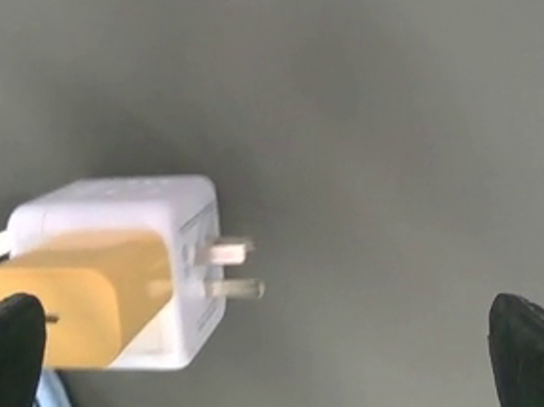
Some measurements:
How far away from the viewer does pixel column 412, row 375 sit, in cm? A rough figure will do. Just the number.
29

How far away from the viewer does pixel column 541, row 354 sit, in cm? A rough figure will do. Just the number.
12

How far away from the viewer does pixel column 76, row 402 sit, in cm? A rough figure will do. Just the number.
32

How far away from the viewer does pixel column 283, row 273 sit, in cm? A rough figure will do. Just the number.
29

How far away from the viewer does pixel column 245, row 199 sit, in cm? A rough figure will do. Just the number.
28

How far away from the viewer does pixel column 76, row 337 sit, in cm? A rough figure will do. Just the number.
19

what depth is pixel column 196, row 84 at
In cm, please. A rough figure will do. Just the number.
28

